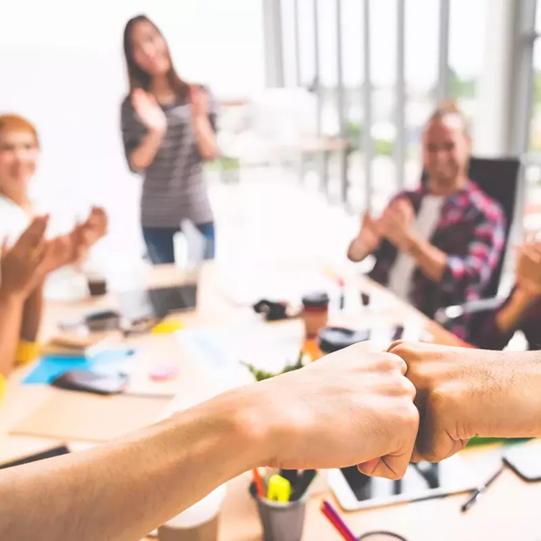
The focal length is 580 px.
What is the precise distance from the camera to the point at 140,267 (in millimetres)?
2410

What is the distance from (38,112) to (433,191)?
3.73 m

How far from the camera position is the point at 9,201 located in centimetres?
193

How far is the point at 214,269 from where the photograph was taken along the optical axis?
7.74ft

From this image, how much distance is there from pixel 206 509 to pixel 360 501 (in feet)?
0.84

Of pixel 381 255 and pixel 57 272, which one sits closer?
pixel 57 272

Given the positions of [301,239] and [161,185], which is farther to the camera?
[301,239]

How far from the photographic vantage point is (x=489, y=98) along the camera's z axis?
9.54ft

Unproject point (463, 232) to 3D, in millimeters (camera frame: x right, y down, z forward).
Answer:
(691, -134, 2088)

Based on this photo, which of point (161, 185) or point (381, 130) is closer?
point (161, 185)

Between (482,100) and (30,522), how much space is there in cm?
296

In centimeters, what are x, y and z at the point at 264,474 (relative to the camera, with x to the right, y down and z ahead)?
(-1, 31, 89)

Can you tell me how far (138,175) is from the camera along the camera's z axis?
118 inches

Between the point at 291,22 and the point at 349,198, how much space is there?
2421 millimetres

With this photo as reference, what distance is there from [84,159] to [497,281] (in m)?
3.90

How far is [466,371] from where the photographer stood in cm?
73

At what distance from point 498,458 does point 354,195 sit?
462cm

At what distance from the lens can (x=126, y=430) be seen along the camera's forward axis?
1.14 m

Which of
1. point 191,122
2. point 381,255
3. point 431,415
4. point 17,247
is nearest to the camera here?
point 431,415

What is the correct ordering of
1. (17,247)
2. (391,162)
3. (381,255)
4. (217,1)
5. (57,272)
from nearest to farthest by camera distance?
(17,247) < (57,272) < (381,255) < (391,162) < (217,1)

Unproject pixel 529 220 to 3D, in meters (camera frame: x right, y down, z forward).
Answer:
(1.20, -0.23, 2.70)

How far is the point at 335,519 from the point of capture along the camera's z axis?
0.86 m

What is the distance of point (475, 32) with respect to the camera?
3.01m
